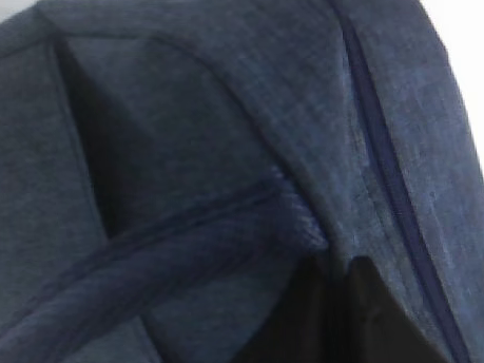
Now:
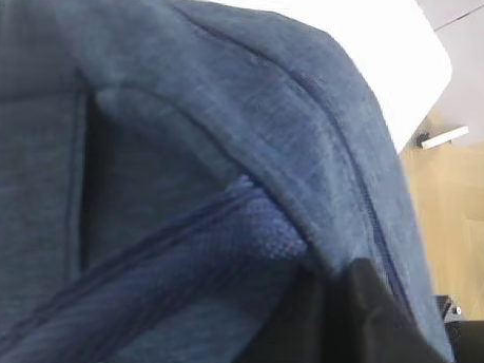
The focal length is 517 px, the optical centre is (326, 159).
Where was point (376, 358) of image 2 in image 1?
on the gripper
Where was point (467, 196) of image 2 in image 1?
out of view
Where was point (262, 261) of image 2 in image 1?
moved
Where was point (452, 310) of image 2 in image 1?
out of view
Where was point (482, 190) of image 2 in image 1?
out of view
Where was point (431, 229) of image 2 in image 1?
out of view
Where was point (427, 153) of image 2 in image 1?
out of view
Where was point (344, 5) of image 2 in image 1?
out of view
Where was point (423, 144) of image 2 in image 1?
out of view
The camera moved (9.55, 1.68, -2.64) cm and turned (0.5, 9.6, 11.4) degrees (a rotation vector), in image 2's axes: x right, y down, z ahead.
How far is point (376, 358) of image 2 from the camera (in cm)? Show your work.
In image 1: it moves with the camera, so can't triangulate
Depth: about 7.7 cm
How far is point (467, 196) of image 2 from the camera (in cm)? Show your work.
In image 1: out of view, so can't triangulate
Depth: about 210.4 cm
